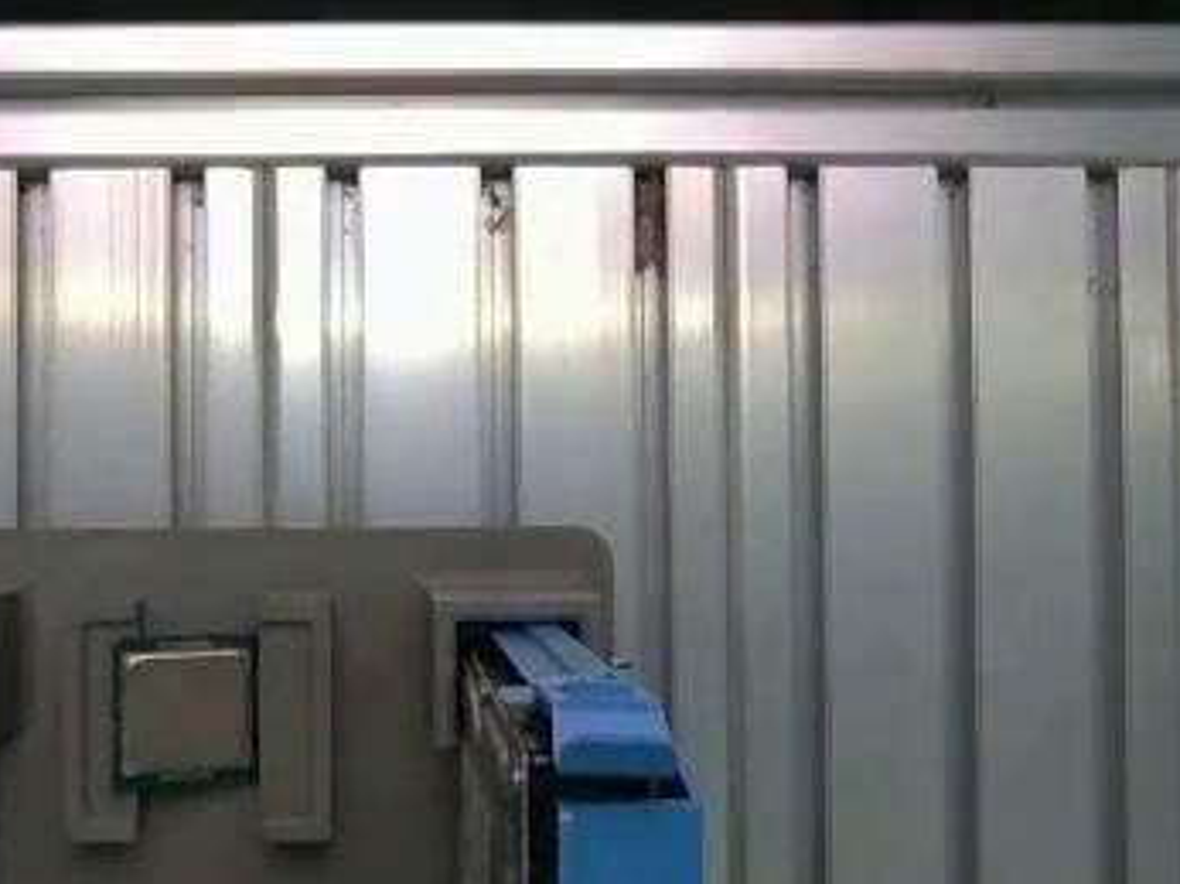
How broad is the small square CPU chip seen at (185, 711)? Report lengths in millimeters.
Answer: 31 mm.
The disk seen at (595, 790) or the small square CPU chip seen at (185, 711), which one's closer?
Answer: The disk.
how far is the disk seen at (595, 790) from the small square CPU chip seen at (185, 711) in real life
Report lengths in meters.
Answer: 0.16 m.
